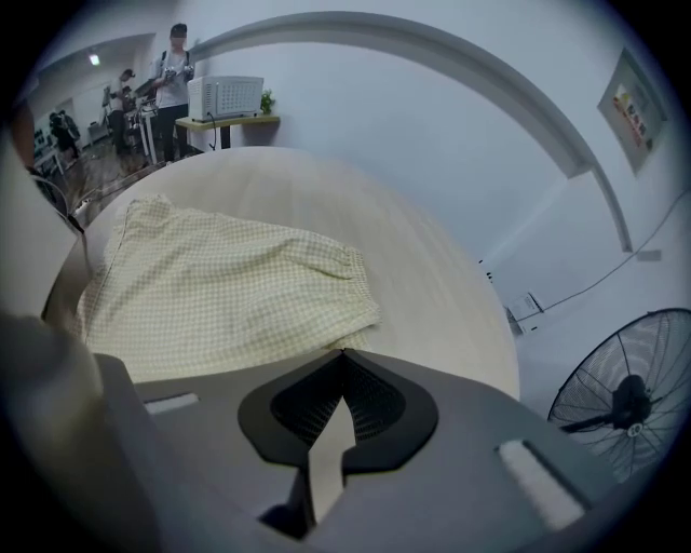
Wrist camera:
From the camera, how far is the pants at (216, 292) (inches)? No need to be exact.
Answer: 6 in
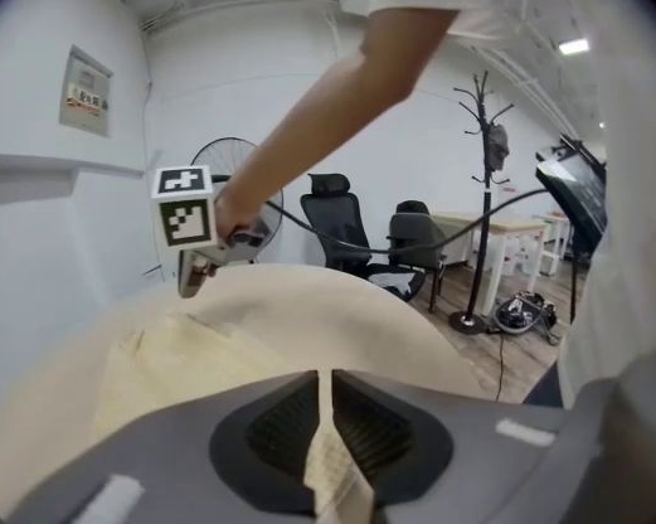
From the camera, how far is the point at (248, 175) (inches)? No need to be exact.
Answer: 7 in
